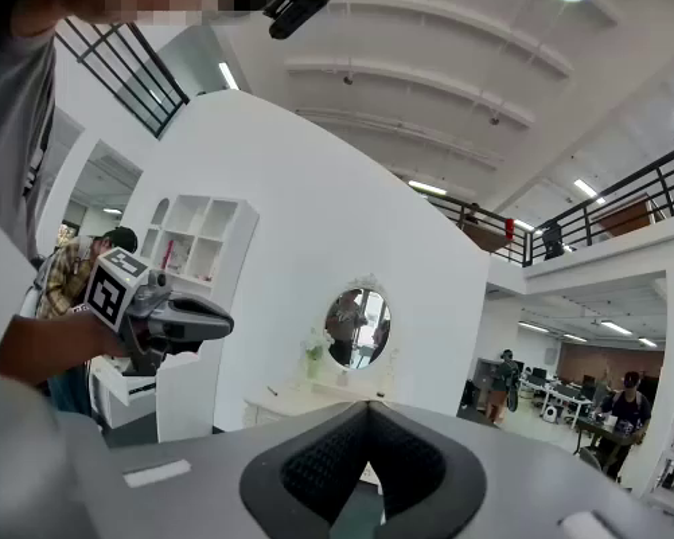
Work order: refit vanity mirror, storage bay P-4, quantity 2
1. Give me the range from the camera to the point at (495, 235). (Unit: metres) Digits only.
3.05
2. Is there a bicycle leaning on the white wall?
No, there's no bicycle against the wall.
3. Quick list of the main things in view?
Gripper, marker cube, white shelf unit, mirror, vanity, railings, desks, people
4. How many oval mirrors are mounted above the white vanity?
Just one
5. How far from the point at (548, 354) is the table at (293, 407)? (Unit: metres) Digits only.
7.09
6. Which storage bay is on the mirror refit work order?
Bay P-4
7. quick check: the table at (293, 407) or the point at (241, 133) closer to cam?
table at (293, 407)
